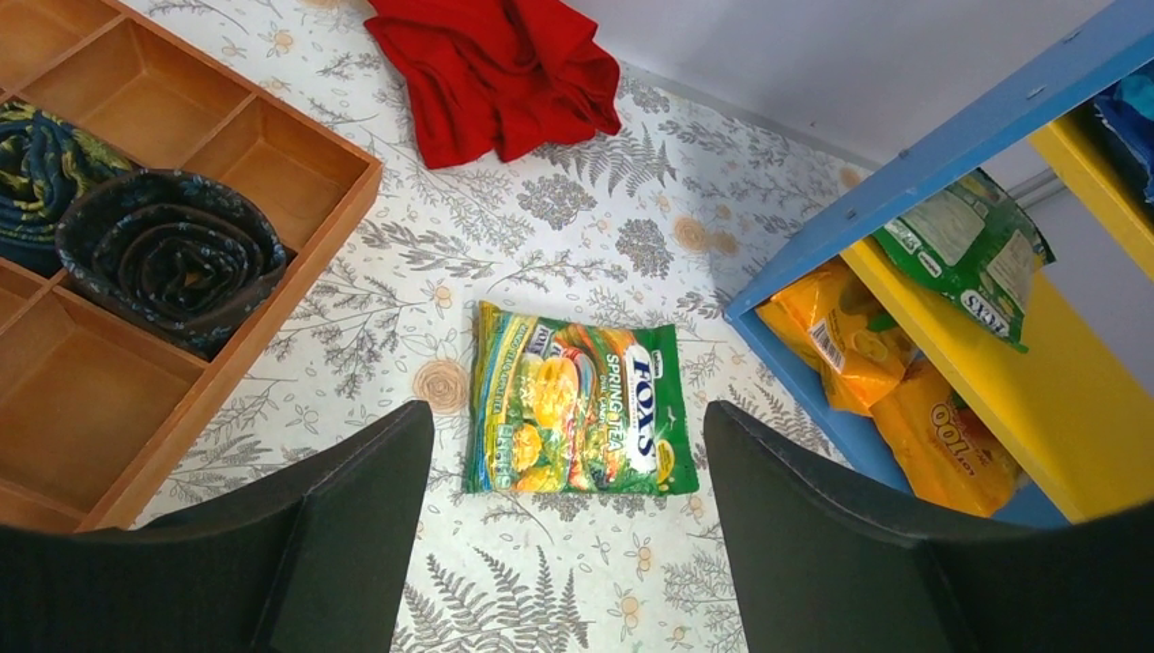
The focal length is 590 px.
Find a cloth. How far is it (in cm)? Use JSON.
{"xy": [497, 70], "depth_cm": 48.4}
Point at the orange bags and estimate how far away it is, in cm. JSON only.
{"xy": [844, 328], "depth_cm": 50.2}
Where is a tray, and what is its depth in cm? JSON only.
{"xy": [83, 410], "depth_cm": 31.2}
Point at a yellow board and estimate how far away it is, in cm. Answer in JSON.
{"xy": [1048, 395], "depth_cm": 45.5}
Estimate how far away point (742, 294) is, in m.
0.528
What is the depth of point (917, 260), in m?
0.429
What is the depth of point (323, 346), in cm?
37.9
